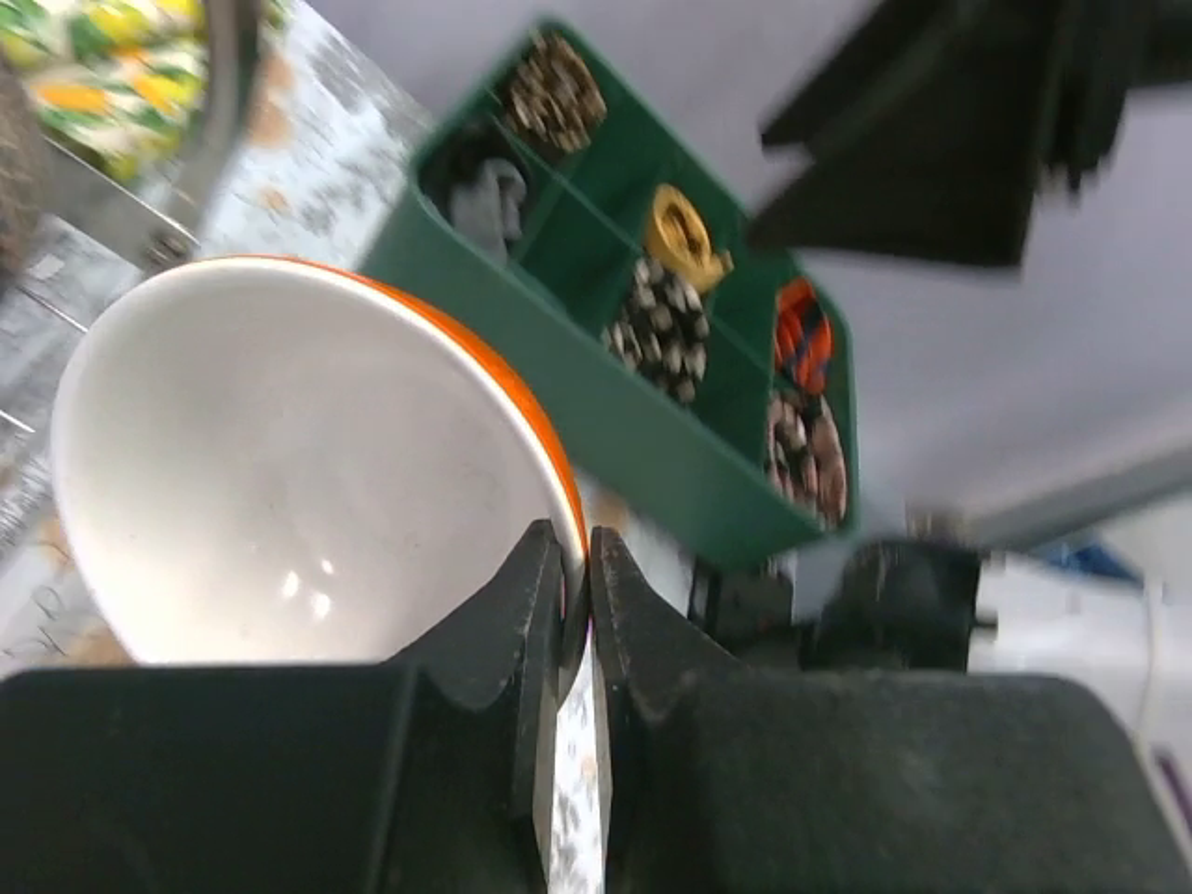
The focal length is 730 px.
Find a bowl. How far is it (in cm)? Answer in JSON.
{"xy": [300, 464], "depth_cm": 17.0}
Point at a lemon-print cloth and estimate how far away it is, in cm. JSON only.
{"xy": [114, 69], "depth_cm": 30.9}
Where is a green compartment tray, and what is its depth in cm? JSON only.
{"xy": [684, 466], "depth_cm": 37.8}
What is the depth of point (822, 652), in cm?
35.3
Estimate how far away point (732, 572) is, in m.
0.449
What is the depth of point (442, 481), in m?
0.168
